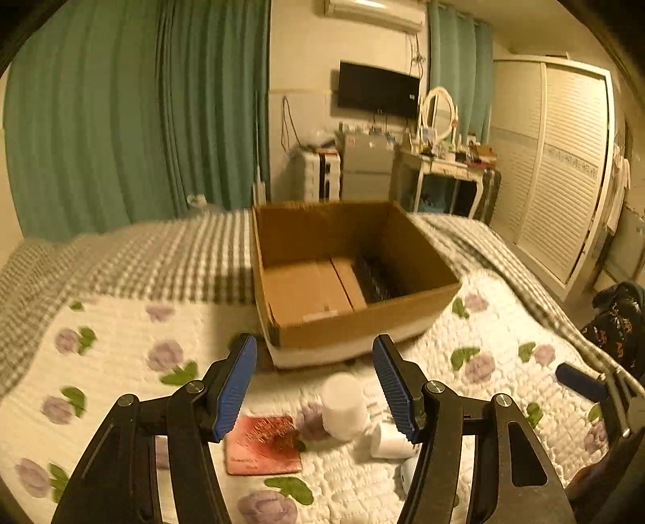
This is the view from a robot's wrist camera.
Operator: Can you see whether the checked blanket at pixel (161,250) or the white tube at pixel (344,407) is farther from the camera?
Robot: checked blanket
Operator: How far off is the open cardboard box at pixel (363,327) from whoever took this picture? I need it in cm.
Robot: 23.1
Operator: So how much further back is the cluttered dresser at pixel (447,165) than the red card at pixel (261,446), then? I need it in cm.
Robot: 145.4
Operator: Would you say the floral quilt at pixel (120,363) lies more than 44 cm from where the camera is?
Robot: no
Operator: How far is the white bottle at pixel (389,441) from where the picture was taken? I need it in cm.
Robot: 18.1
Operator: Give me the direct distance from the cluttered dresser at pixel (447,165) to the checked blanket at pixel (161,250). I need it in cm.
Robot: 203.3
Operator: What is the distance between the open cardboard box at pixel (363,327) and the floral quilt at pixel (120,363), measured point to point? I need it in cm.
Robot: 29.1
